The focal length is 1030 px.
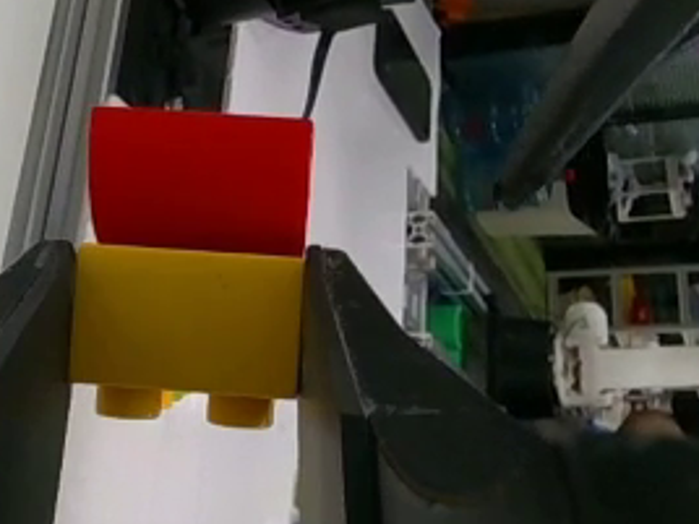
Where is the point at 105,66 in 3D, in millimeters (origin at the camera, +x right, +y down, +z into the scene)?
(-119, -95, 485)

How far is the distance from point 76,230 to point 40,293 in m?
0.364

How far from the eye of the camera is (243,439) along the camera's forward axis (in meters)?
0.629

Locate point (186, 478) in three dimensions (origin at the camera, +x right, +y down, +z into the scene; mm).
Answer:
(-89, 116, 558)

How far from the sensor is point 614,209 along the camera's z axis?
5430mm

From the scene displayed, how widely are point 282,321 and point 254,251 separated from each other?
0.012m

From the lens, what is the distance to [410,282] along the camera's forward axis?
988 millimetres

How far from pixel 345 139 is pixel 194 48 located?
28.2 centimetres

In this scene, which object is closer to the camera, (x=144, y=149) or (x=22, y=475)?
(x=22, y=475)

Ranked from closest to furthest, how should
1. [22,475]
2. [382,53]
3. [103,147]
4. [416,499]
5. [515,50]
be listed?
1. [416,499]
2. [22,475]
3. [103,147]
4. [382,53]
5. [515,50]

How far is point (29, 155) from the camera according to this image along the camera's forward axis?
446mm

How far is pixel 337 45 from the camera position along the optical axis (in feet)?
2.743

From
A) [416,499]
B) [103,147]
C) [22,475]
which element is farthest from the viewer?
[103,147]

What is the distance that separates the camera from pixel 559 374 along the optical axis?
1.197m

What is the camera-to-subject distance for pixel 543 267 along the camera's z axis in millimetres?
6621

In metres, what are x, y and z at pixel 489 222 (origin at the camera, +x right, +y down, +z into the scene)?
(0.617, -0.186, 4.768)

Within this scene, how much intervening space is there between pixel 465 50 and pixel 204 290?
4.656 meters

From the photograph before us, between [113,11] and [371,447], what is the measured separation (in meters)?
0.452

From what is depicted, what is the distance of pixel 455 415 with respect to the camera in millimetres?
90

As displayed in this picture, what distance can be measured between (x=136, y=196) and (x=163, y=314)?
1.7 cm

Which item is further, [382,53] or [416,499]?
[382,53]

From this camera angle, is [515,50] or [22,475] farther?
[515,50]

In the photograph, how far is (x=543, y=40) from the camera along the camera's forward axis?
15.016ft
